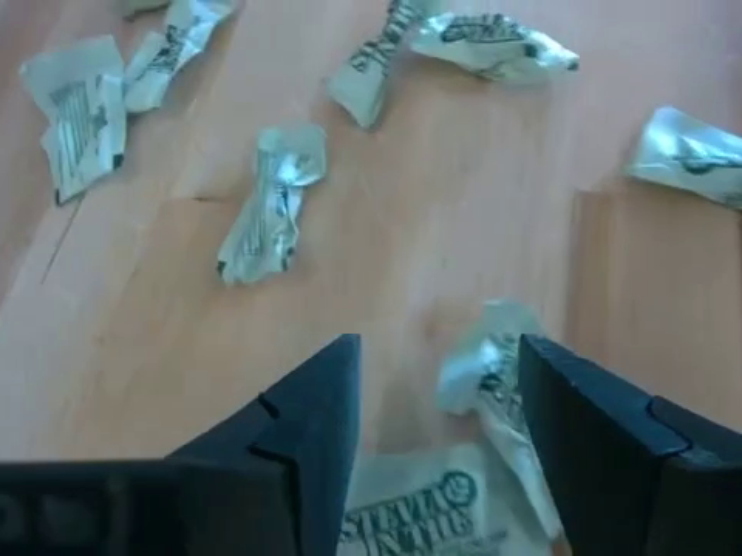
If a box is put right beside the crinkled packet located at (693, 156) on its left-hand side in the picture, is it horizontally closer to the wrapper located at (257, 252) than the crinkled packet located at (693, 156) is? Answer: yes
Turning the picture 90 degrees anticlockwise into portrait, which half would hold the wrapper, the bottom or top? Answer: bottom
Would the crinkled packet located at (693, 156) mostly fit inside a crop of the image's right half? Answer: yes
In pixel coordinates with the origin at the top-left and y increasing downward, which has the larger y value: the wrapper or the crinkled packet located at (693, 156)? Answer: the wrapper
